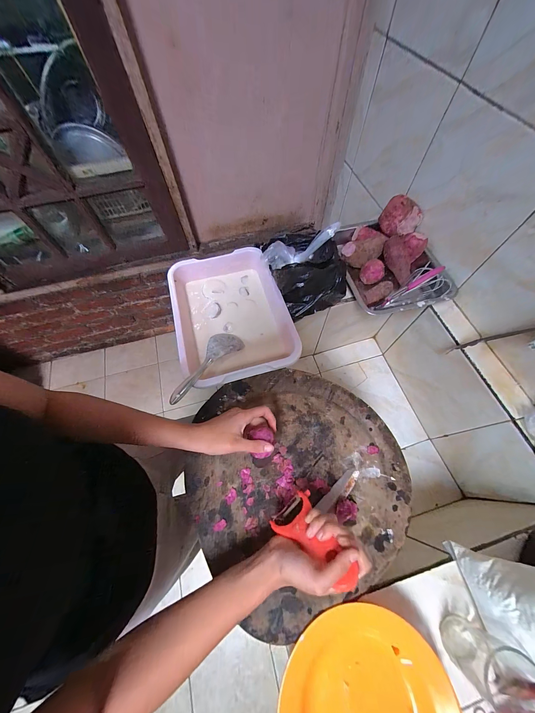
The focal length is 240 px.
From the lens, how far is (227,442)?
334 mm

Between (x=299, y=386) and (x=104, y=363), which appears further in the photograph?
(x=104, y=363)

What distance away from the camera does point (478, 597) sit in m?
0.343

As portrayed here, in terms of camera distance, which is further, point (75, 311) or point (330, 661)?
point (75, 311)

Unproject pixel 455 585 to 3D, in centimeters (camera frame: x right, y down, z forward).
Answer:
(29.4, 35.8, 38.3)

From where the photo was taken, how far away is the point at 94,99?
0.690 meters

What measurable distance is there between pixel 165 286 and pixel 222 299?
2.249 ft

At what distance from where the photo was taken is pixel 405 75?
581 millimetres

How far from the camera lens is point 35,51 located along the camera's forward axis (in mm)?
1242

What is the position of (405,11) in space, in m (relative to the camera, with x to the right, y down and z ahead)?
(0.333, -0.832, 0.591)

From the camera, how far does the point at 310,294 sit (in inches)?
20.88

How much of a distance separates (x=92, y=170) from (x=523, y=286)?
1.180 meters

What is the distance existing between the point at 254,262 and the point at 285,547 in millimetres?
572

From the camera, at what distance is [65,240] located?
92.1 centimetres

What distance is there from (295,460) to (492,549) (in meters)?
0.354

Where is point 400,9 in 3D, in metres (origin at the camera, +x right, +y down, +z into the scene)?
(0.320, -0.833, 0.589)

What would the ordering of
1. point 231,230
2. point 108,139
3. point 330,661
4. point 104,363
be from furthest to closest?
point 104,363 > point 231,230 > point 108,139 > point 330,661

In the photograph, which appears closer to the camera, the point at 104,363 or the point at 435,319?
the point at 435,319

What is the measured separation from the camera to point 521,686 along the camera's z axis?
30.8 centimetres

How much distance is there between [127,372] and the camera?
1362 mm

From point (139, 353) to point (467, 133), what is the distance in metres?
1.502

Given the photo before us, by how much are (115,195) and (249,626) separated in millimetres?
1149

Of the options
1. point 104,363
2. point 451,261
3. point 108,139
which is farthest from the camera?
point 104,363
